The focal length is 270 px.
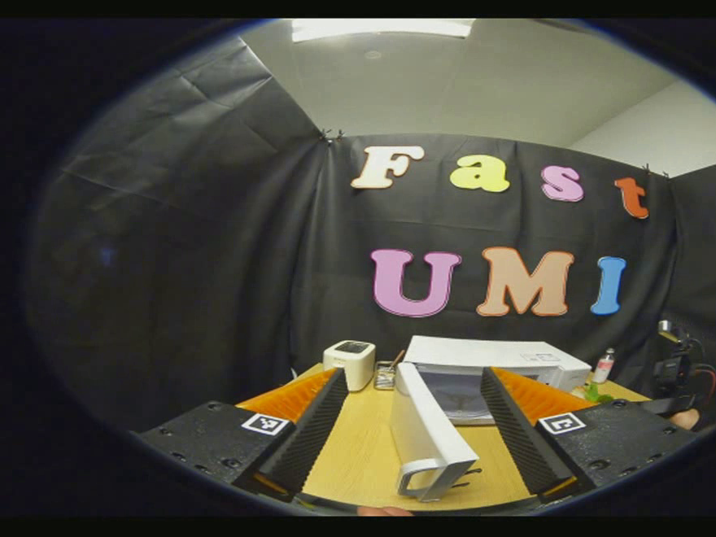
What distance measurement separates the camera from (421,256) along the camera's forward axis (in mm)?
819

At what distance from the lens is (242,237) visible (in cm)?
75.3

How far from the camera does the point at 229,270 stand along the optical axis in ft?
2.374

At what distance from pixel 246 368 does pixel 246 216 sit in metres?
0.557

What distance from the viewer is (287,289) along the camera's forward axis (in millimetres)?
947

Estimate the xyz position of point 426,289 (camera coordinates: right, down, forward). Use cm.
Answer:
(22.0, 7.6, 81.2)

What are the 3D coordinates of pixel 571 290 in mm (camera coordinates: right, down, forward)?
(696, 83, 640)

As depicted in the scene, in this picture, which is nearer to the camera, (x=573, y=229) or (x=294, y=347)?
(x=573, y=229)

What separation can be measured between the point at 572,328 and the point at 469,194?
0.645 metres

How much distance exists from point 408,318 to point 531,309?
16.40 inches

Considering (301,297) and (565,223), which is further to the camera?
(301,297)

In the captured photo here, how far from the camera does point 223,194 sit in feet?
2.202

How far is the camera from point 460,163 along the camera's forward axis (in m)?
0.795

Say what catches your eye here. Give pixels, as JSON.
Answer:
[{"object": "open oven door", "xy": [424, 438]}, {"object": "small white box-shaped appliance", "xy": [350, 364]}]

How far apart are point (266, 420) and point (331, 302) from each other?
0.841 meters

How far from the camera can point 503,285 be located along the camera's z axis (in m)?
0.719

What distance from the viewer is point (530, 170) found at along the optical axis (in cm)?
69.9
